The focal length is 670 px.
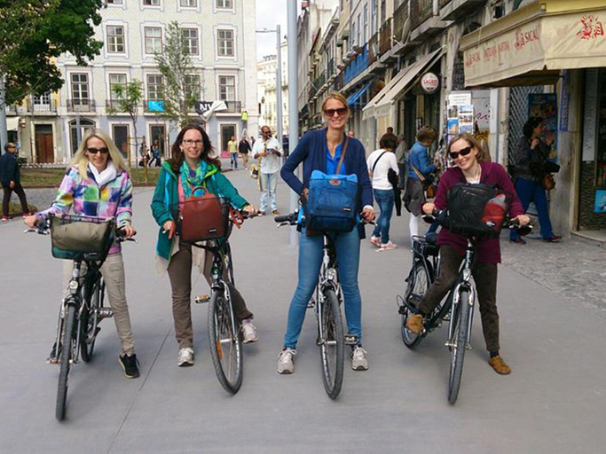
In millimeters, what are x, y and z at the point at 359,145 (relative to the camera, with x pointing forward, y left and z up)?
(4579, -390, 557)

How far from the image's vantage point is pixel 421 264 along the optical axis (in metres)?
5.24

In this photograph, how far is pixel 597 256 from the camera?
28.3 feet

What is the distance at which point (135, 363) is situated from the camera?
4600 millimetres

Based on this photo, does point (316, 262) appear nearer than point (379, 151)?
Yes

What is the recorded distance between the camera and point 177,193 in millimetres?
4664

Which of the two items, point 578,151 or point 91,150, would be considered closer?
point 91,150

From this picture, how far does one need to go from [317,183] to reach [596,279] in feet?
14.6

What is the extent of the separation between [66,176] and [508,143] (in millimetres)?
9962

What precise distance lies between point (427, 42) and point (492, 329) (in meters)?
15.7

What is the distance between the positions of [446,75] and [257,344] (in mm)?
12891

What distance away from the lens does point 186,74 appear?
39.0 m

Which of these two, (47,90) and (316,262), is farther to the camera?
(47,90)

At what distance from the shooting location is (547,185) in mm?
9727

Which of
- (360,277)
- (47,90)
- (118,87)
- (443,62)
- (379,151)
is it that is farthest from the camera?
(118,87)

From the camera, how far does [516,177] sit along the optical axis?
9.95m

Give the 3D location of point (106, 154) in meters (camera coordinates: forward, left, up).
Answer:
(4.54, 1.33, 0.49)

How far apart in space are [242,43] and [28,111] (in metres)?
18.4

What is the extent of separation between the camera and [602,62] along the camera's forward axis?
7261 mm

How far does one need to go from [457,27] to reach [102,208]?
519 inches

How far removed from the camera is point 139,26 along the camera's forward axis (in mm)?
55338

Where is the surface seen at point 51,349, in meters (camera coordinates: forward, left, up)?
(5.01, 1.88, -0.92)

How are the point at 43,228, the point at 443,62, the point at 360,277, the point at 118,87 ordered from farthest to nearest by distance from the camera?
the point at 118,87 → the point at 443,62 → the point at 360,277 → the point at 43,228
